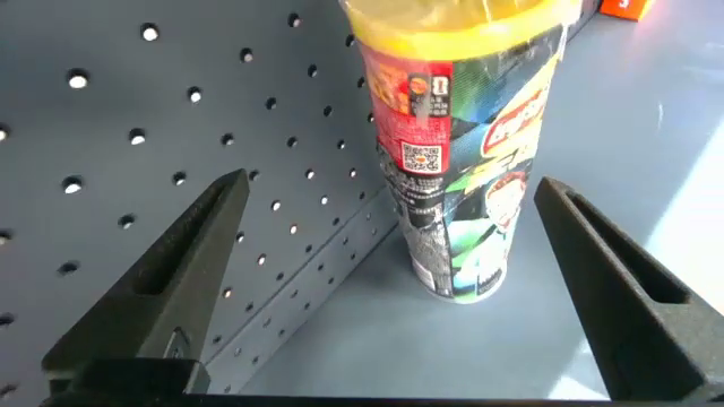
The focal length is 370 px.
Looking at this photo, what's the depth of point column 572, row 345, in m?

0.238 m

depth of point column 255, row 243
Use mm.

197 mm

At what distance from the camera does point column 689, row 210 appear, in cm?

27.6 cm

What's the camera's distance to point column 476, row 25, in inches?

3.7 in

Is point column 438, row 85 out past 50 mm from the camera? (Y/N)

Y

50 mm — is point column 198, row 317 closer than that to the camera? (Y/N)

N

